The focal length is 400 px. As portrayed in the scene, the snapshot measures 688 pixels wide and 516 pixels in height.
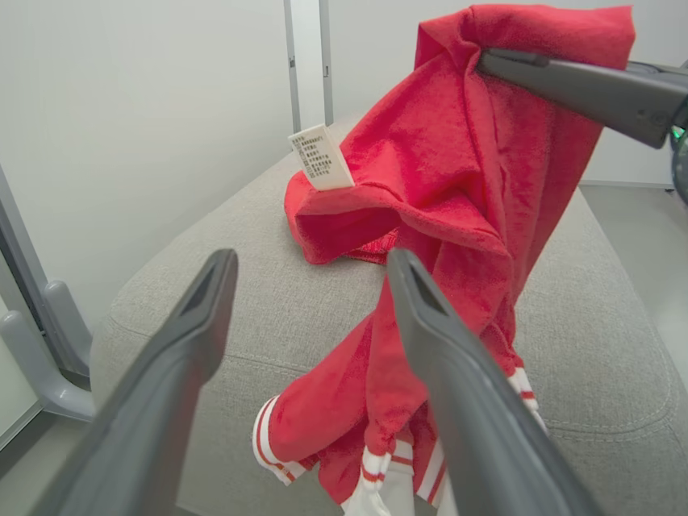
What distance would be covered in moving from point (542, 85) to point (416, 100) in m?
0.053

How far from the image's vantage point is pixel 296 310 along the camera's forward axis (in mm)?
354

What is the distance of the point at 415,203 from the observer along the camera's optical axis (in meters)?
0.183

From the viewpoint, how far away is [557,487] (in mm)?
52

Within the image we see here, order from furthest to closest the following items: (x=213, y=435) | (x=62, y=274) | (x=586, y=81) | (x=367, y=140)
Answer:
(x=62, y=274)
(x=213, y=435)
(x=367, y=140)
(x=586, y=81)

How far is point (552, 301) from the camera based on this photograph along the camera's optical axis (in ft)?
1.125

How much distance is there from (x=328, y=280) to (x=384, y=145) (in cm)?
20.6

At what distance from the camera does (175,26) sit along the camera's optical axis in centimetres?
79.0

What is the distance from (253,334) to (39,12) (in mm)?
590

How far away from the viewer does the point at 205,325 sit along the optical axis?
81 millimetres

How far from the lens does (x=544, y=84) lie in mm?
161

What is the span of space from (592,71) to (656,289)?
0.978m

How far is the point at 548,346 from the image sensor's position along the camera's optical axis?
12.13 inches

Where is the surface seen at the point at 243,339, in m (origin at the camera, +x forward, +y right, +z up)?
(0.343, -0.086, -0.071)

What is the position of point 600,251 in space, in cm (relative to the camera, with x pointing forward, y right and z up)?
(42.1, 26.9, 0.8)

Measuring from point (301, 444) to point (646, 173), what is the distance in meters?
1.499

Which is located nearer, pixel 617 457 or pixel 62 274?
pixel 617 457

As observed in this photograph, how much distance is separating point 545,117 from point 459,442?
157mm

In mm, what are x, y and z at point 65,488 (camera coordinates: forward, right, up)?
(52, -38, -32)

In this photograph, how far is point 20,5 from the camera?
0.491m

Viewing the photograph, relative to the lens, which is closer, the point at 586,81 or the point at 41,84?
the point at 586,81

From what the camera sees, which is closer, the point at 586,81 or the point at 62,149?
the point at 586,81

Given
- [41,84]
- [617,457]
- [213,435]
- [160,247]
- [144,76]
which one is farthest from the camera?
[160,247]
